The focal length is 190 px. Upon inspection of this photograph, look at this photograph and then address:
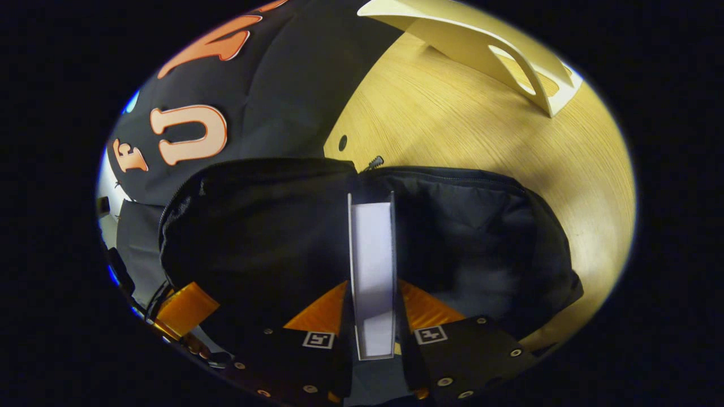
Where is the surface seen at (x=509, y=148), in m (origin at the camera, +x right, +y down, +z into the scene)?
(0.158, -0.073, 0.140)

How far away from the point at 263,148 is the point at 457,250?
650 mm

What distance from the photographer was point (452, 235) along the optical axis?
18.7 cm

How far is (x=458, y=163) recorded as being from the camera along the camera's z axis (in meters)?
0.20

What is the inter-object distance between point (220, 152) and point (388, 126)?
56.2 centimetres

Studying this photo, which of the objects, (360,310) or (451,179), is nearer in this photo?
(360,310)

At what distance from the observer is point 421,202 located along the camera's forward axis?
0.22m

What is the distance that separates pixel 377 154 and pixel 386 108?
120mm

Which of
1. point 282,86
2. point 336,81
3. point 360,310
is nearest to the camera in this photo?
point 360,310

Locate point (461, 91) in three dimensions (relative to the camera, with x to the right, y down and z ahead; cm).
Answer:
(13.8, -18.7, 17.7)

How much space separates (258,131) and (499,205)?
0.63 meters

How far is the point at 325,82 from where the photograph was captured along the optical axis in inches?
15.33

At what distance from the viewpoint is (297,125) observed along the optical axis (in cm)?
51.4

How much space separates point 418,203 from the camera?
8.70 inches

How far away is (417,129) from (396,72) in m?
0.20

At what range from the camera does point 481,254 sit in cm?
15.4

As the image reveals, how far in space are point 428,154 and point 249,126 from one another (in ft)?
1.71

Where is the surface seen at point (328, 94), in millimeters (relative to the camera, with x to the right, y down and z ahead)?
(-103, -388, 438)

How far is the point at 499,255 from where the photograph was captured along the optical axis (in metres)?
0.14

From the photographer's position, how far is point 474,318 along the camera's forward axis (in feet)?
0.21

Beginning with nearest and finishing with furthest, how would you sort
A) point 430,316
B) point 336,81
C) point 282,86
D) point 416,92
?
point 430,316, point 416,92, point 282,86, point 336,81

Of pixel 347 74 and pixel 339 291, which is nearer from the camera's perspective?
pixel 339 291

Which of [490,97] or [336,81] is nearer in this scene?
[490,97]
